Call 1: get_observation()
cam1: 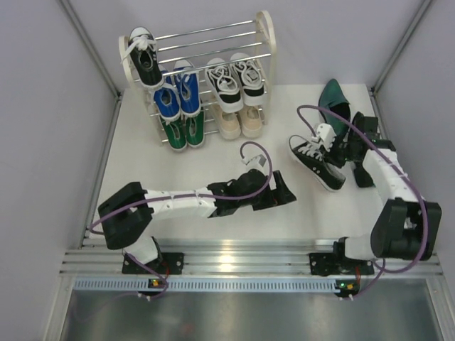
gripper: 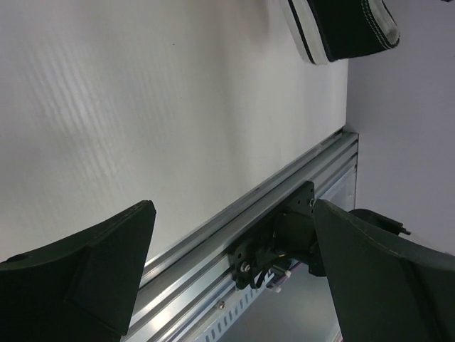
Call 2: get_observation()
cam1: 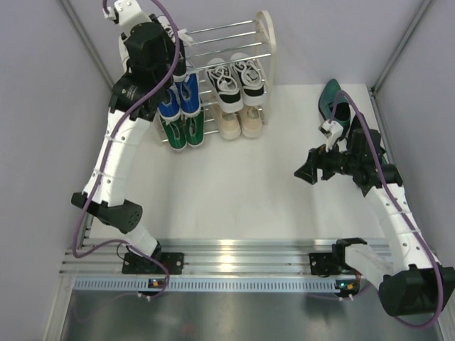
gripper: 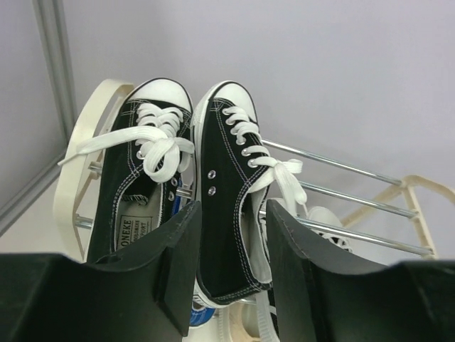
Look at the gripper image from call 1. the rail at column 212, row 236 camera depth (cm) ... 32.1
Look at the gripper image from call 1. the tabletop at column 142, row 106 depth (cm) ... 21.5
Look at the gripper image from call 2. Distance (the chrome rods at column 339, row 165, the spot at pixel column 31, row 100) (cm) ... 56.8
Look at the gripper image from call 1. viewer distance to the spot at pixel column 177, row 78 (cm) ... 23.2
